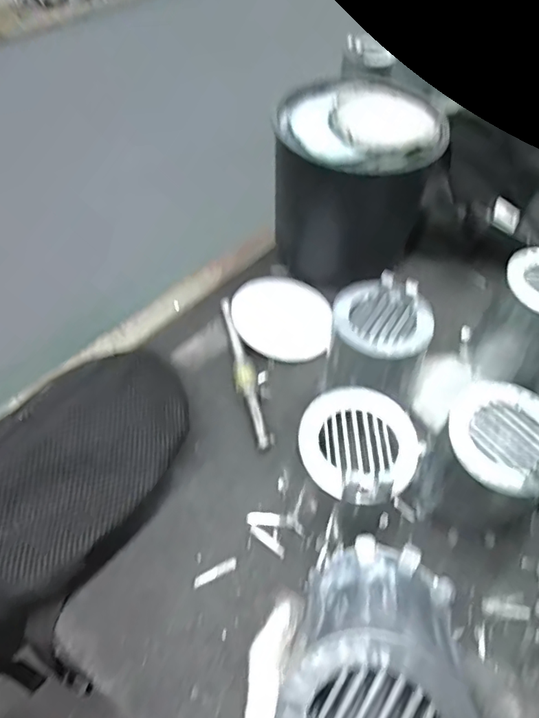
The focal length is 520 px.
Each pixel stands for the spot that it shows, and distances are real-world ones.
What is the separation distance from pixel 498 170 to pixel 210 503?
53.4 cm

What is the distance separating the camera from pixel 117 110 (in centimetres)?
126.3

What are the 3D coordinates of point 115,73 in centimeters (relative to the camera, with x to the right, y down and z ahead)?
(-36.3, -67.3, 123.4)

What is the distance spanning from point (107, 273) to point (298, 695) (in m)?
1.259

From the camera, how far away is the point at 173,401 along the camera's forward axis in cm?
47.5

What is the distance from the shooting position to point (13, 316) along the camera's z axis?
1.224 metres

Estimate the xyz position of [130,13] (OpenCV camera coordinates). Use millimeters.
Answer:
(-332, -828, 1254)

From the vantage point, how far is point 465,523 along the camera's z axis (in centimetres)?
45.3

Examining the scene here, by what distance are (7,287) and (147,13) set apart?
29.23 inches

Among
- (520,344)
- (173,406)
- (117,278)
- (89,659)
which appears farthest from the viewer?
(117,278)

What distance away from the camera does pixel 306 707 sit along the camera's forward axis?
0.233m

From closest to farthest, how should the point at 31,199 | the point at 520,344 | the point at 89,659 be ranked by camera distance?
the point at 89,659
the point at 520,344
the point at 31,199

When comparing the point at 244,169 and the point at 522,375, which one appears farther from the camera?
the point at 244,169

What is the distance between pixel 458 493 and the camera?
41.6 centimetres

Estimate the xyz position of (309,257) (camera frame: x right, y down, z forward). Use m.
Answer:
(0.048, -0.122, 0.632)

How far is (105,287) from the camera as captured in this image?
1.354m

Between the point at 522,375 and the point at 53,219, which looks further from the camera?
the point at 53,219

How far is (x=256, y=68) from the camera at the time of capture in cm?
137.1

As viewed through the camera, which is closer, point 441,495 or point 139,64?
point 441,495

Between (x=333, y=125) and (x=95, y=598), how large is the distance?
1.623 ft

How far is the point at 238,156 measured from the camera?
1424 millimetres

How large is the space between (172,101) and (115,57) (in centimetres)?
15.9

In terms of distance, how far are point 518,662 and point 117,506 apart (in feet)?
1.095
